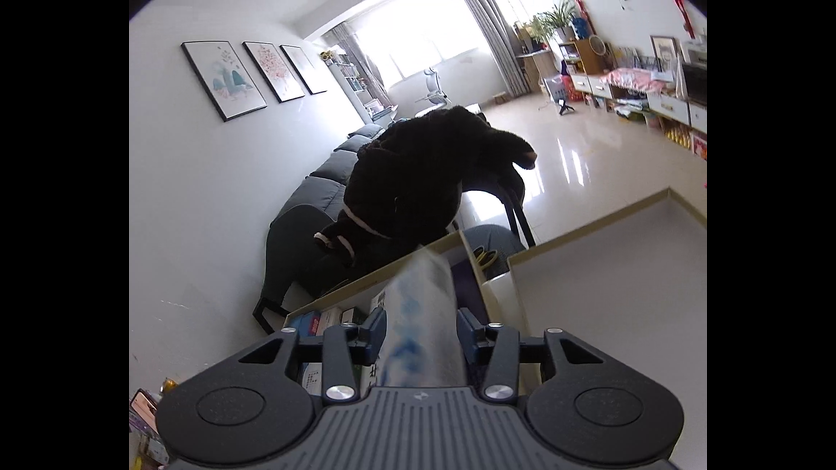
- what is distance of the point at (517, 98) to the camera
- 3.69 m.
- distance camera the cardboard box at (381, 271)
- 0.27 m.
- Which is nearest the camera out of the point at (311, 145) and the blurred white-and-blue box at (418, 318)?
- The blurred white-and-blue box at (418, 318).
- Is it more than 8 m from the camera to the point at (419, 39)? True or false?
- False.
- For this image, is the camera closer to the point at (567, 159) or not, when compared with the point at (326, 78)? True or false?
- True.
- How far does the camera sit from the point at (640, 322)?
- 0.19 m.
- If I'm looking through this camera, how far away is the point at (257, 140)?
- 1.31 m.
